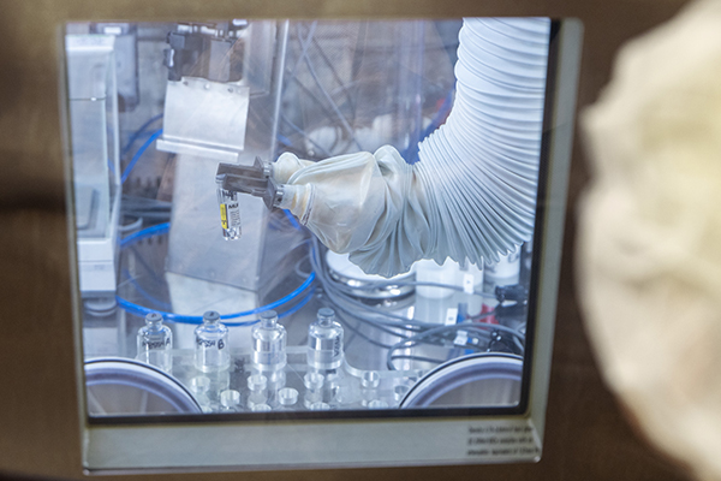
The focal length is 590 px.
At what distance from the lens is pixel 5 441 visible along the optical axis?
508mm

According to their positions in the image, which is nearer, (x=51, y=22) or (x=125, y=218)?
(x=51, y=22)

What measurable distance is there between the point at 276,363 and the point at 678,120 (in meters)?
0.49

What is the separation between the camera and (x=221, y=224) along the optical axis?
2.04 feet

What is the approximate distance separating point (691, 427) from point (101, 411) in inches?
19.2

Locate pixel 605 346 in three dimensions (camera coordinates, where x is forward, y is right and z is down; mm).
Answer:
(496, 205, 89)

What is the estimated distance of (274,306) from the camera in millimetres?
681

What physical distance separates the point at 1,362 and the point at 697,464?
1.81 feet

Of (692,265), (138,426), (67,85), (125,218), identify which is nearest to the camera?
(692,265)

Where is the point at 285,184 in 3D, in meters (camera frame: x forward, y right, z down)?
(0.63, -0.08, -0.06)

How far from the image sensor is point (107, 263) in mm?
614

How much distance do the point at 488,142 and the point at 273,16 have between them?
0.25 metres

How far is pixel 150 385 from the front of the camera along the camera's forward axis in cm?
60

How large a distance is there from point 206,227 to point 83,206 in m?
0.15

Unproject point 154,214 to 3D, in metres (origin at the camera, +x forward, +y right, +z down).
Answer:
(0.66, -0.23, -0.03)

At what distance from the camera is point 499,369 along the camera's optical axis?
610mm

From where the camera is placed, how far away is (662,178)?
0.41 m

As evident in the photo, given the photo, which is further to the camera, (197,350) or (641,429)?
(197,350)

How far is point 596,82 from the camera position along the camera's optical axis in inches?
18.6

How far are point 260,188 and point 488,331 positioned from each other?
0.31 m

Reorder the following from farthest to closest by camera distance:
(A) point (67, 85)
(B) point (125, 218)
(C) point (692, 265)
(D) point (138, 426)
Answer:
(B) point (125, 218) > (D) point (138, 426) > (A) point (67, 85) > (C) point (692, 265)

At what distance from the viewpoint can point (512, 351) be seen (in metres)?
0.60

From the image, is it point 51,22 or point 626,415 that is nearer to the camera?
point 51,22
